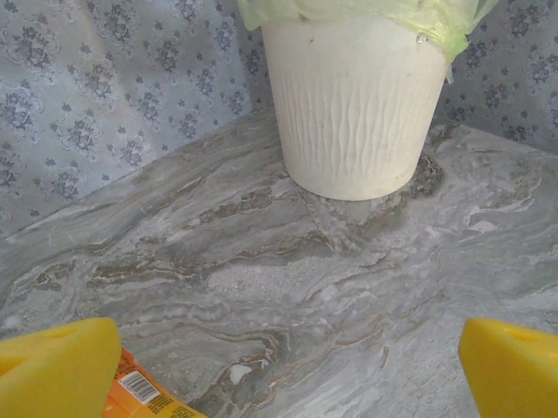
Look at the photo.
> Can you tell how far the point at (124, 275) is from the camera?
17.5 inches
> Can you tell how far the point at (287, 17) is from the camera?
13.7 inches
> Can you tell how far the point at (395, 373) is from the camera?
13.1 inches
